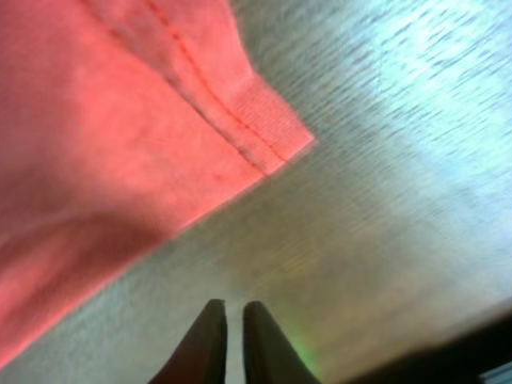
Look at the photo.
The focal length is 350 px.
**Is the red cloth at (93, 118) positioned to the left or right of the gripper in this frame?**
Left, no doubt.

**Compute the distance along the gripper's forward axis from the finger tips to the red cloth. (Unit: cm)**
It's 1.2 centimetres.

